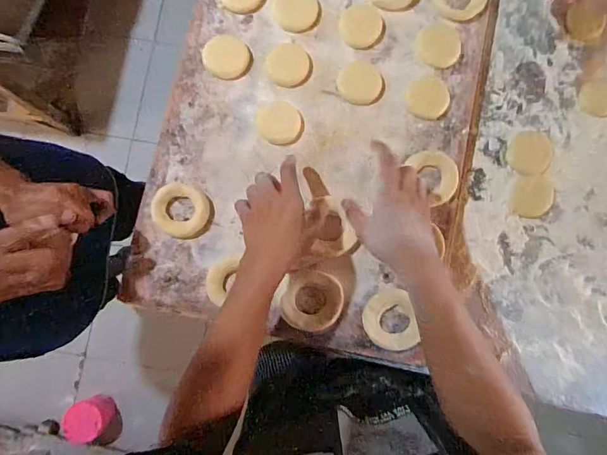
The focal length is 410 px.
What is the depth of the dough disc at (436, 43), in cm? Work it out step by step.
Edges: (416, 46), (462, 46)
True span: about 6.6 cm
Span in the image = 462 - 416 = 46 px
Distance from the camera = focal length * true span / span in the image = 410 * 6.6 / 46 = 58.8 cm
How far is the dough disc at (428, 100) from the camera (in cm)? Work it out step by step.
Edges: (405, 98), (450, 98)
True span: about 6.4 cm
Span in the image = 450 - 405 = 45 px
Distance from the camera = focal length * true span / span in the image = 410 * 6.4 / 45 = 58.3 cm
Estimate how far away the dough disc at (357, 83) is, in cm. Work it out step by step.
Edges: (336, 83), (384, 83)
True span: about 6.8 cm
Span in the image = 384 - 336 = 48 px
Distance from the camera = focal length * true span / span in the image = 410 * 6.8 / 48 = 58.1 cm
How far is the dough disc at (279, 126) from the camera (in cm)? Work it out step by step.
Edges: (255, 122), (303, 123)
True span: about 6.9 cm
Span in the image = sqrt((303 - 255)^2 + (123 - 122)^2) = 48 px
Distance from the camera = focal length * true span / span in the image = 410 * 6.9 / 48 = 58.9 cm
